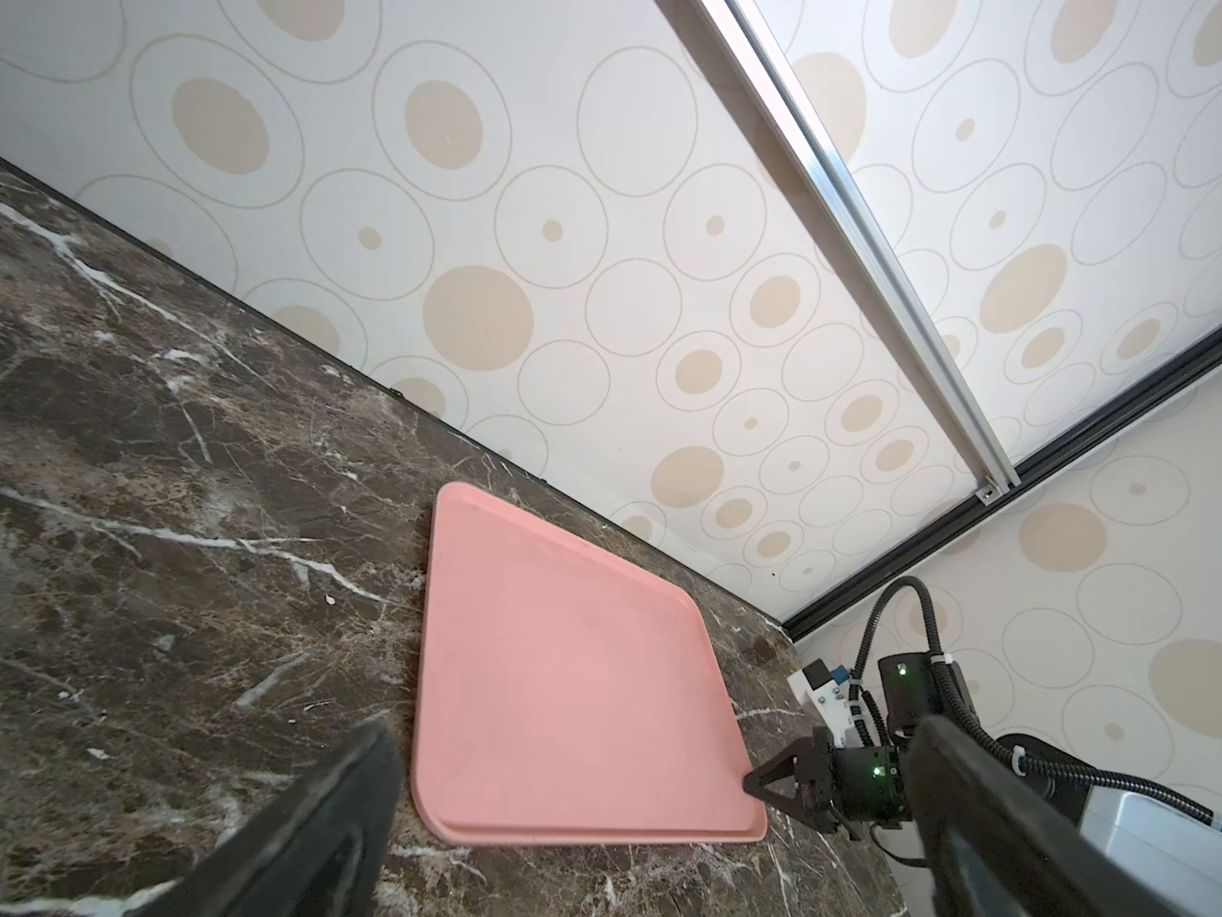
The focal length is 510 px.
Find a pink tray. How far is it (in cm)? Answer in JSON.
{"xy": [576, 724], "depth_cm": 41.3}
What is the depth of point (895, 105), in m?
0.46
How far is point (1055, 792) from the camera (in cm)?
37.7
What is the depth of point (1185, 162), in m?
0.56
